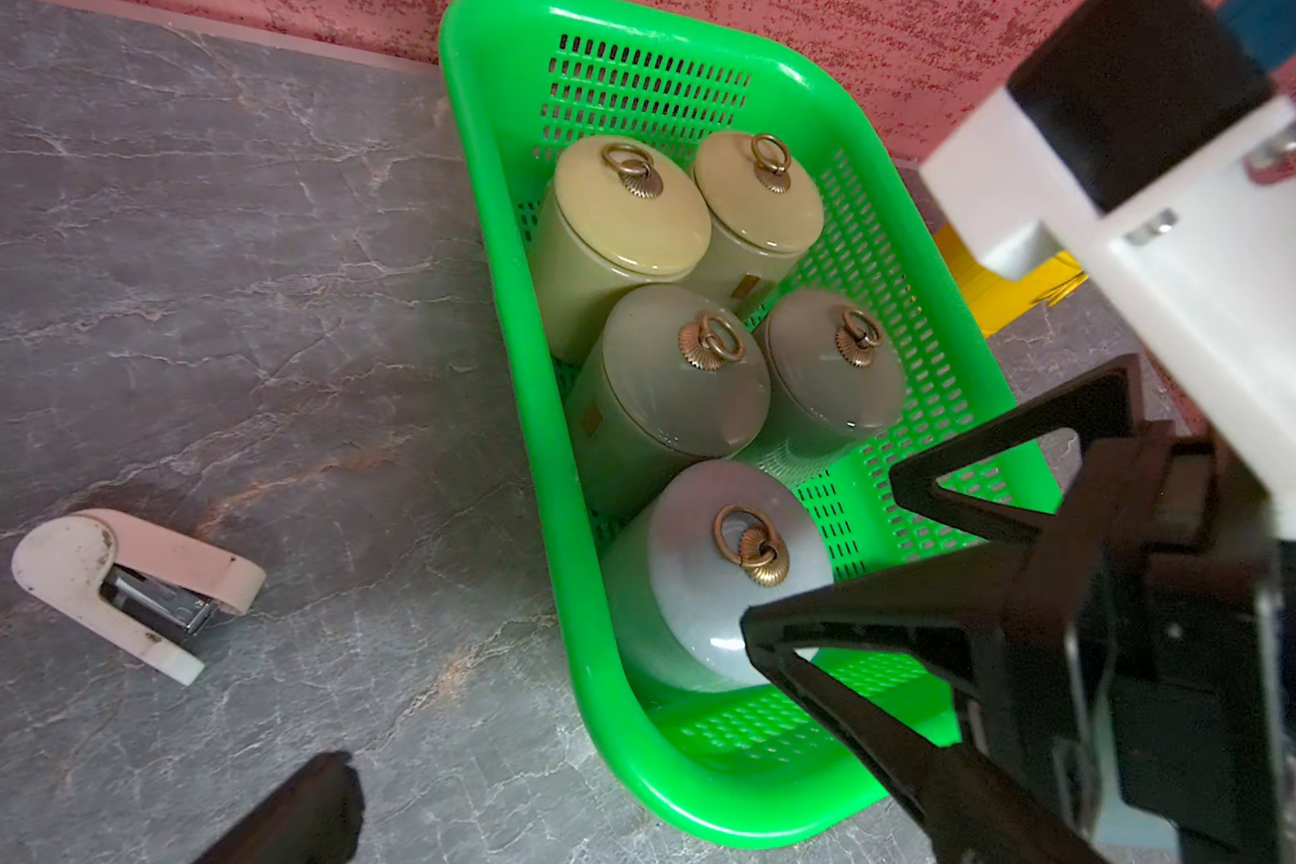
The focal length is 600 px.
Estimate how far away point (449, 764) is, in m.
0.24
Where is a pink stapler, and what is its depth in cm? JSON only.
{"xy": [132, 583], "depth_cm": 20.8}
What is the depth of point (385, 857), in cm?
22.2
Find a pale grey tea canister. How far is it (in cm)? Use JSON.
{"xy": [706, 576], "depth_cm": 21.1}
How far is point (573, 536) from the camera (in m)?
0.20
